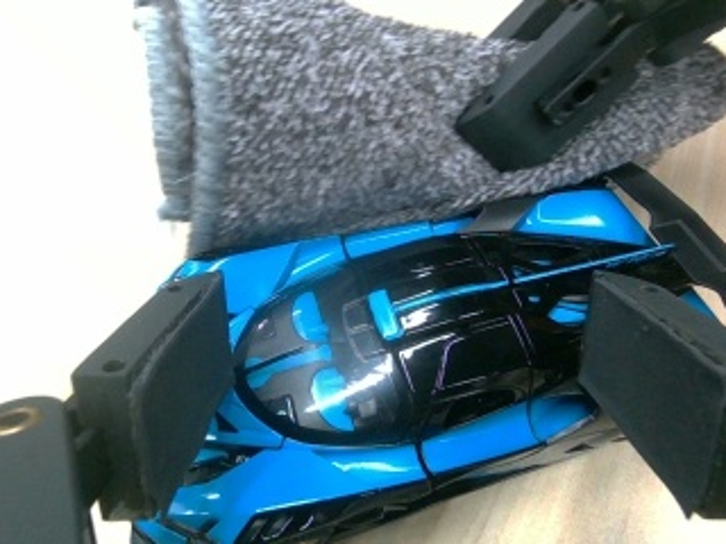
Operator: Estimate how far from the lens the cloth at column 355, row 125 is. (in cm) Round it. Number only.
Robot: 11
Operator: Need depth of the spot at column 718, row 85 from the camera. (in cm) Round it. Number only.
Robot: 13
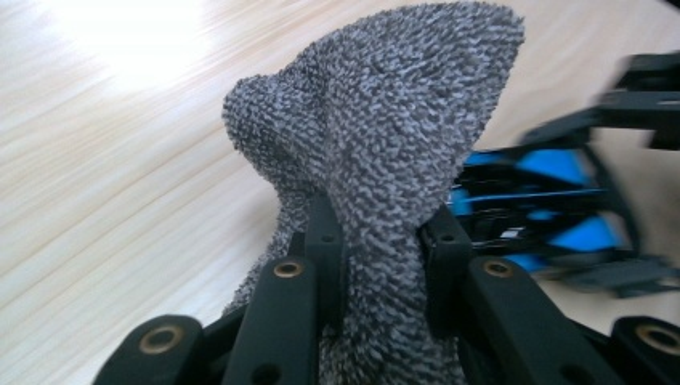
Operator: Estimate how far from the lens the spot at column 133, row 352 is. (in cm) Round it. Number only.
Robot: 5
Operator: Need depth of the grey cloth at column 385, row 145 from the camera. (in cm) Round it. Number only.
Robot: 8
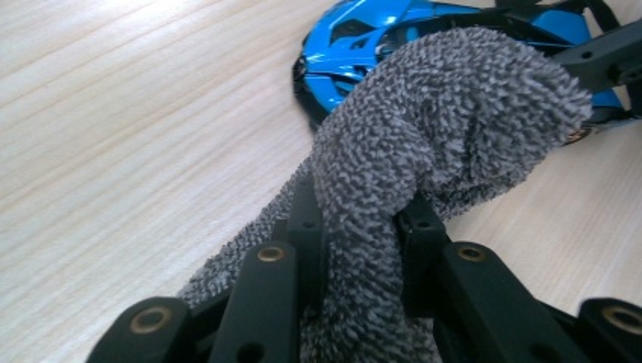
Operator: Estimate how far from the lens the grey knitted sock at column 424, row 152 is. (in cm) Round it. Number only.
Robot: 8
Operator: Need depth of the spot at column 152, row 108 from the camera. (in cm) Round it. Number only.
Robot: 13
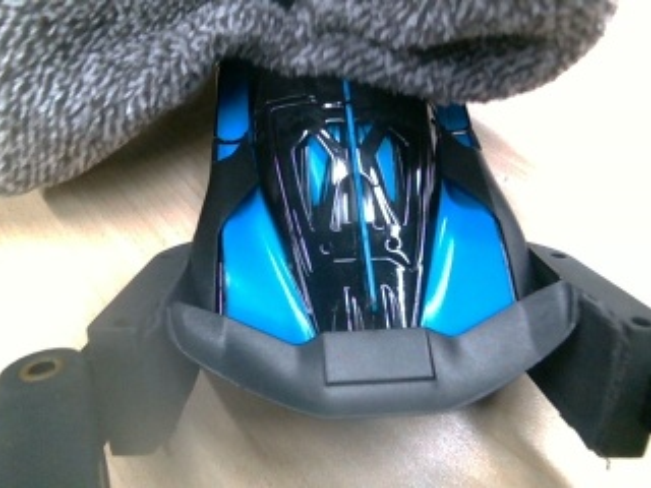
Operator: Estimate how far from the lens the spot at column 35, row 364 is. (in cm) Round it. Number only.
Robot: 6
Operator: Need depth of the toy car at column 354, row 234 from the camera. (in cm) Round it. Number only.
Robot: 7
